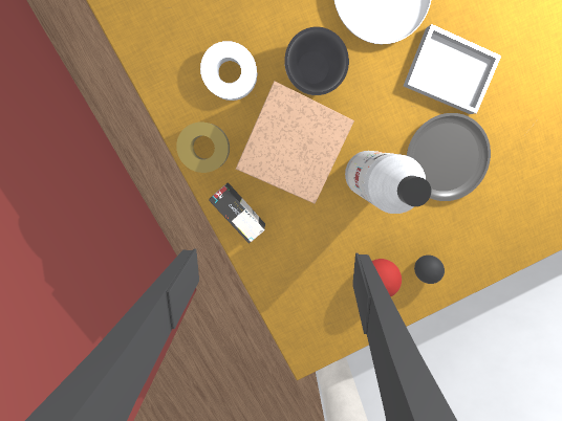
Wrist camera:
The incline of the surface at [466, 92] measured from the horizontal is 0 degrees.
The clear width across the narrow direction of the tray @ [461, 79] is 7 cm.
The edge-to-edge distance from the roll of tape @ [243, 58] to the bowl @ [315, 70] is 4 cm.
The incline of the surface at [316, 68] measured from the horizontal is 0 degrees.
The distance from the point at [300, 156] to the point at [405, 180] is 14 cm.
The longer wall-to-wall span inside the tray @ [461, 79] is 10 cm.
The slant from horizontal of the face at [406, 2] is 0 degrees.
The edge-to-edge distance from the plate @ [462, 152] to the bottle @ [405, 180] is 2 cm.
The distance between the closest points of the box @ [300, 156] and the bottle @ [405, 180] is 3 cm.
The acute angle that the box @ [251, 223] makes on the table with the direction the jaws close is 49 degrees.
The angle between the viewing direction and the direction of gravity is 13 degrees.
